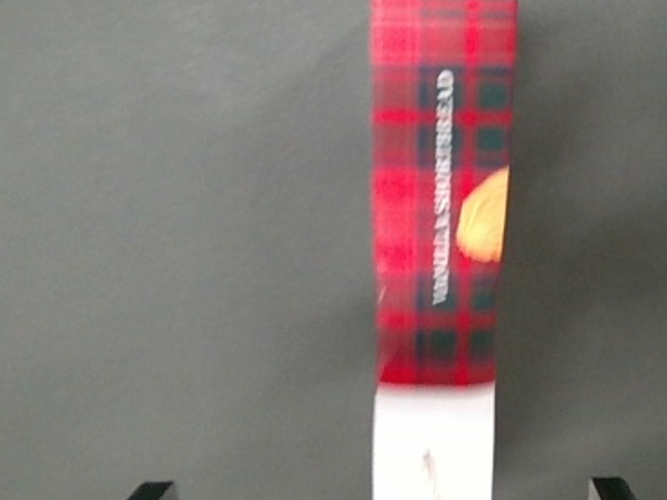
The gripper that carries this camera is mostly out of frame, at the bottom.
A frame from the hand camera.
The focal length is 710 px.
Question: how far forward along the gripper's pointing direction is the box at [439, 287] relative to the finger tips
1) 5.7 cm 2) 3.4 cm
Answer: 1)

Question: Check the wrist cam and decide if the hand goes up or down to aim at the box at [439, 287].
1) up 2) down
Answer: 1)

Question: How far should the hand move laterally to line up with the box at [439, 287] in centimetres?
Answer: Right by 1.5 cm

